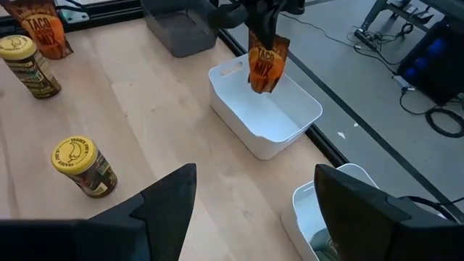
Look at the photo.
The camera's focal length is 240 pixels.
[request] Would moving the orange-brown packet at column 266, row 60 rightward in the camera view bring it horizontally closer to the carried yellow-lidded jar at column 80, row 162?
[reply] No
[request] Suppose a radar at the camera lens pinged once. Would the echo off the carried yellow-lidded jar arrive before the echo off the orange-brown packet at column 266, row 60?
[reply] Yes
[request] Which half of the picture would contain the carried yellow-lidded jar, left or right, after a flip that keeps the left and right edges where they are?
[reply] Left
[request] If you convert top-origin pixel y to y-up coordinates using y' = height - y, which has the smaller y', the carried yellow-lidded jar or the orange-brown packet at column 266, row 60?
[reply] The carried yellow-lidded jar
[request] Would an on-camera flash light the carried yellow-lidded jar more strongly than the orange-brown packet at column 266, row 60?
[reply] Yes
